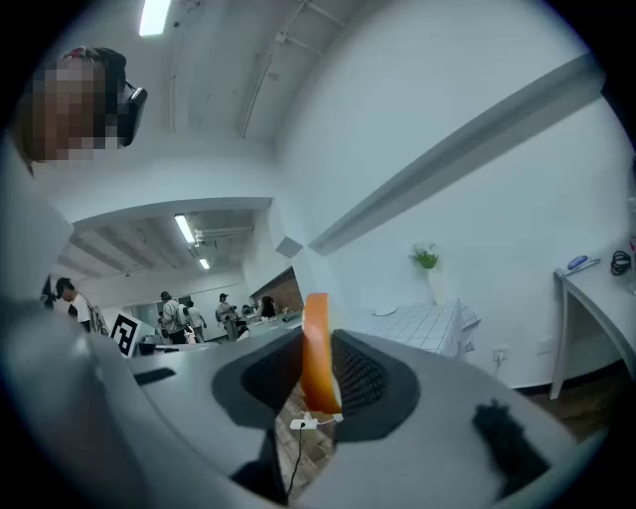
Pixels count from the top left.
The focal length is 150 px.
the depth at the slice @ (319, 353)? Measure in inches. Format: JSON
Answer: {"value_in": 3.9}
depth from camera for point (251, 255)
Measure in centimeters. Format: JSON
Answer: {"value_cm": 404.1}
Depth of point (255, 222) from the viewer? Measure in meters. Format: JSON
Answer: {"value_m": 3.281}
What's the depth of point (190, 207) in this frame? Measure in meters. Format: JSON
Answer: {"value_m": 1.254}
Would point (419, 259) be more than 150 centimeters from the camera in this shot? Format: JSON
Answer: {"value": false}
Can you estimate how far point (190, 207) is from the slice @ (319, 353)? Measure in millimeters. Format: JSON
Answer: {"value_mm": 1858}
